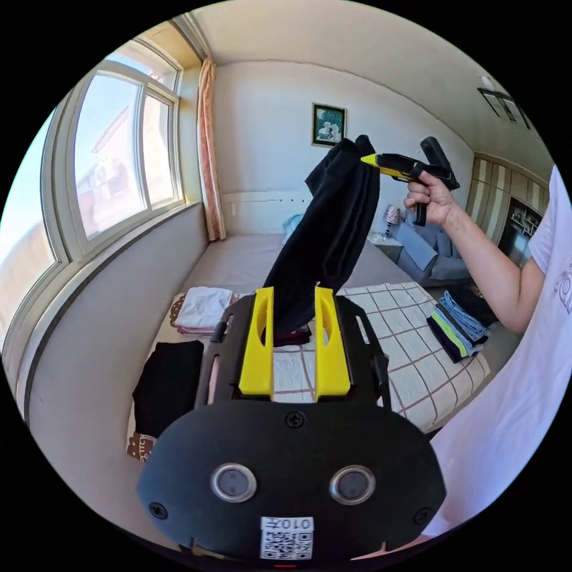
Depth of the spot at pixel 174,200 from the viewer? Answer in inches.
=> The spot at pixel 174,200 sits about 52.6 in away.
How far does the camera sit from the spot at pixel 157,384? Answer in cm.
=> About 40.1 cm from the camera.
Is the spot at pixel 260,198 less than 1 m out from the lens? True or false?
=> False.
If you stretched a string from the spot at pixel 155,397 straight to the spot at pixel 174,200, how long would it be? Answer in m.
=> The distance is about 1.765 m.
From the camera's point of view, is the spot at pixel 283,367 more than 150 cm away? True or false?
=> False.
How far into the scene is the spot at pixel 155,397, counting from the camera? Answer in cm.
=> I'd estimate 36.5 cm.
